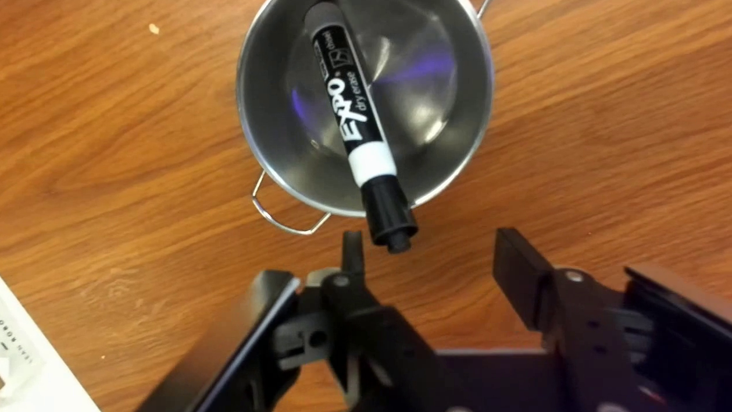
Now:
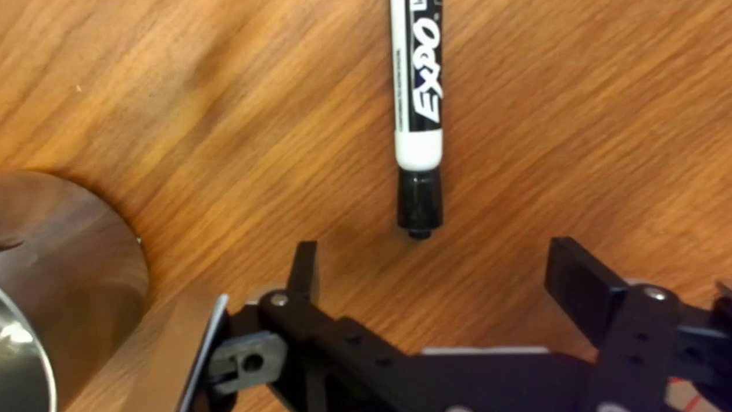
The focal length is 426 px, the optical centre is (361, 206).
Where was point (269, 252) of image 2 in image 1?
[545, 135]
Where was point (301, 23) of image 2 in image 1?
out of view
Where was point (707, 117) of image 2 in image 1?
out of view
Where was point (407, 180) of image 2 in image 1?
moved
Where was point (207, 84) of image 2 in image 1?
out of view
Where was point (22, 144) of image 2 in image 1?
out of view
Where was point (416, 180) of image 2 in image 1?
moved
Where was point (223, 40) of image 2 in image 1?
out of view
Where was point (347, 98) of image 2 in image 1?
[683, 27]
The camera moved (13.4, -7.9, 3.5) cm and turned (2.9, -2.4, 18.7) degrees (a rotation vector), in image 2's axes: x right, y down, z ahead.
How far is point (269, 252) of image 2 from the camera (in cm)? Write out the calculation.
Same point in image 1: (545, 135)
Lens distortion: small
Without the rotation = (545, 135) rotated by (-2.9, 2.4, -18.7) degrees = (535, 97)
Parallax in x = 535 - 269 = 266 px
Pixels from centre = 535 - 361 = 174 px
Depth = (focal length * move right - pixels from centre * move ahead) / parallax = (426 * 13.4 - 174 * 3.5) / 266 = (5708.4 - 609) / 266 = 5099.4 / 266 = 19.2 cm
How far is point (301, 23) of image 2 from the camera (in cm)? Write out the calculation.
Same point in image 1: out of view, so can't triangulate
Estimated depth ~ 16.1 cm
